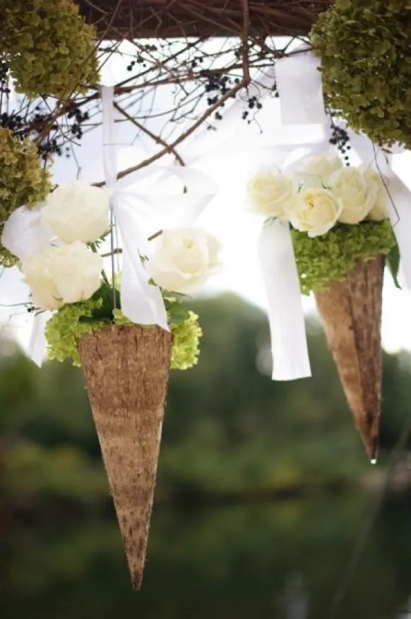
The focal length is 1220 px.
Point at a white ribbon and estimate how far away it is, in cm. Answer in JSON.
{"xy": [278, 233], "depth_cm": 122.4}
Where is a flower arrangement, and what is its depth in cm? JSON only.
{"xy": [337, 265], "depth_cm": 121.3}
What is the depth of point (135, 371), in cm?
109.2
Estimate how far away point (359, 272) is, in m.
1.24
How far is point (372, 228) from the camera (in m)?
1.23
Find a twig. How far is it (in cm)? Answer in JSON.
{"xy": [183, 134], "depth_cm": 114.2}
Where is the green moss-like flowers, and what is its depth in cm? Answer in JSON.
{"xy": [76, 327], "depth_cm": 110.8}
